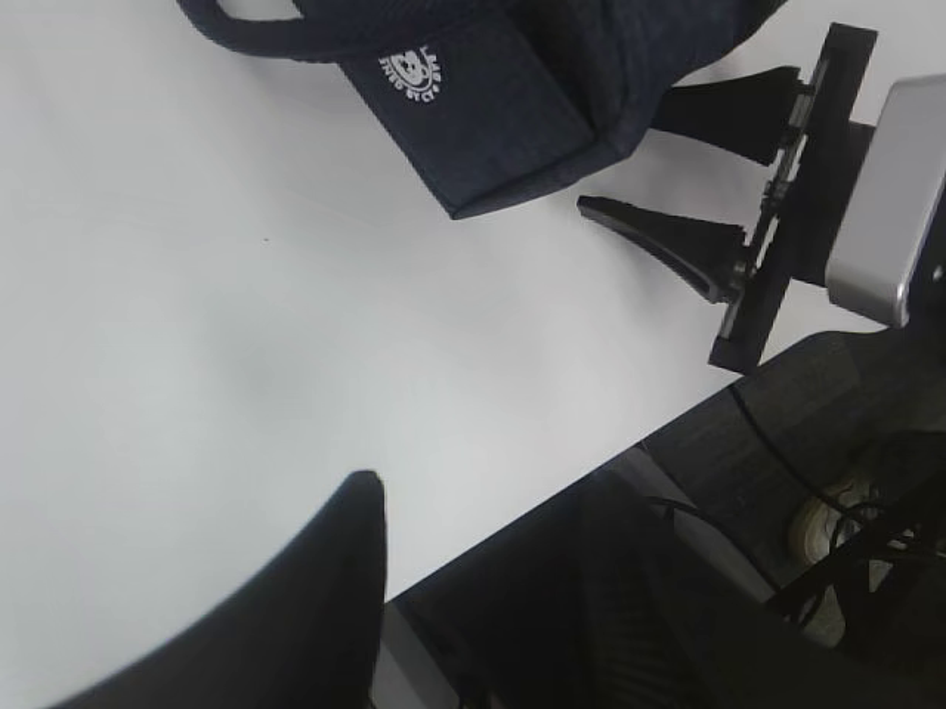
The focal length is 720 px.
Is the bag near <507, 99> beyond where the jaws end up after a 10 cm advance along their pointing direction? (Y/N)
Y
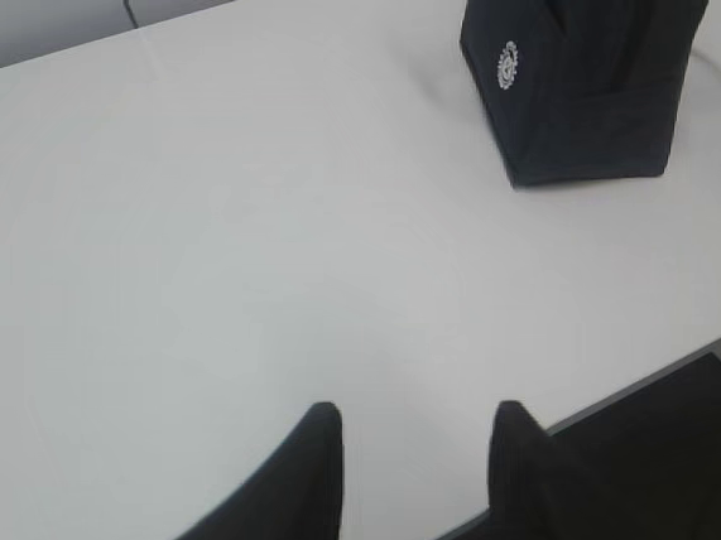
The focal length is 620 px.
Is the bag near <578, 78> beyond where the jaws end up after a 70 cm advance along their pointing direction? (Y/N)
N
